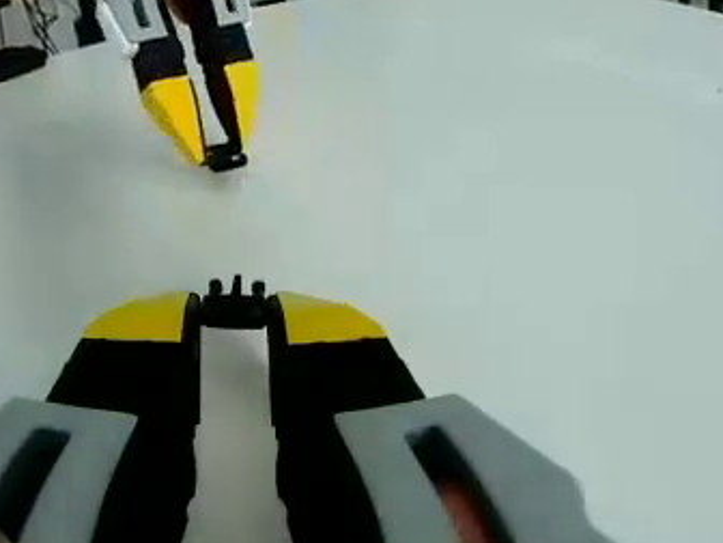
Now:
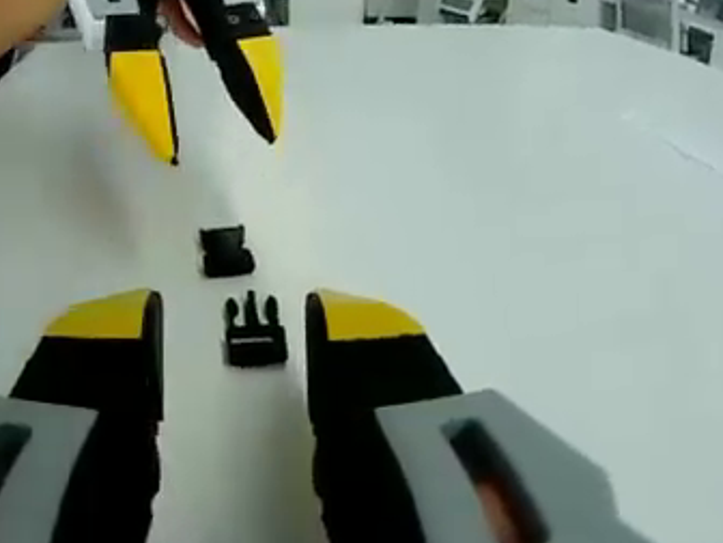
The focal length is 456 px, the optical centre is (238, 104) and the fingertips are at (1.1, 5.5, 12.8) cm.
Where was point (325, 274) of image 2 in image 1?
[286, 271]
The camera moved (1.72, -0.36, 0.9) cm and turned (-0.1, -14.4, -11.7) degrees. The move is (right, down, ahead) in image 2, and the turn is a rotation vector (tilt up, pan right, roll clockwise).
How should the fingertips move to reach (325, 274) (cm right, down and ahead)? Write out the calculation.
Match in image 1: (286, 271)
Lens distortion: too large to triangulate
Depth by eye ≈ 17.5 cm
Right of the camera ≈ 3.6 cm
Down from the camera ≈ 7.0 cm
Offset = (right, down, depth) − fingertips = (3.6, 7.0, 17.5) − (1.1, 5.5, 12.8) = (2.5, 1.5, 4.7) cm
Between the fingers? no
